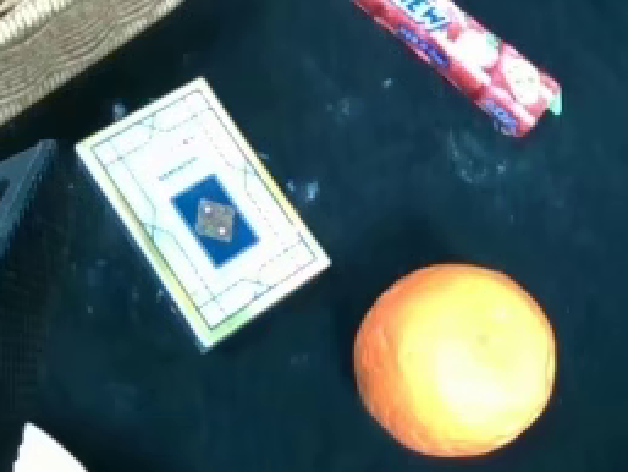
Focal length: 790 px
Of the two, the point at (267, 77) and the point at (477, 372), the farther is the point at (267, 77).
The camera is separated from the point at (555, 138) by 0.378m.
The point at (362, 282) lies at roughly 0.337m from the camera.
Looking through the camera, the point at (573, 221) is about 0.368m away.
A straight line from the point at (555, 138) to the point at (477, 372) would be 0.156m long.
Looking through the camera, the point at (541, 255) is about 0.359m away.
